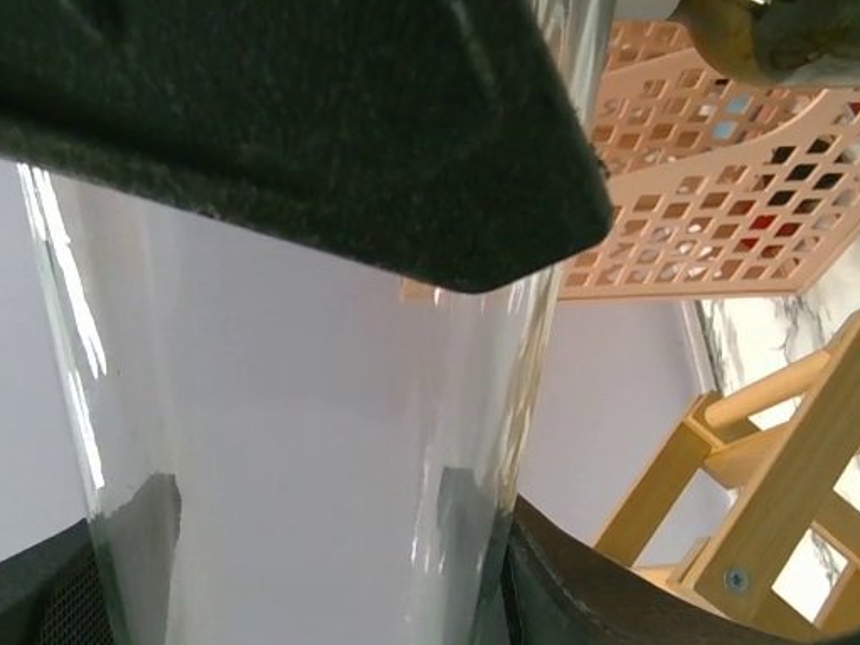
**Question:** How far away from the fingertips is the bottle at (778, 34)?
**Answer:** 222 millimeters

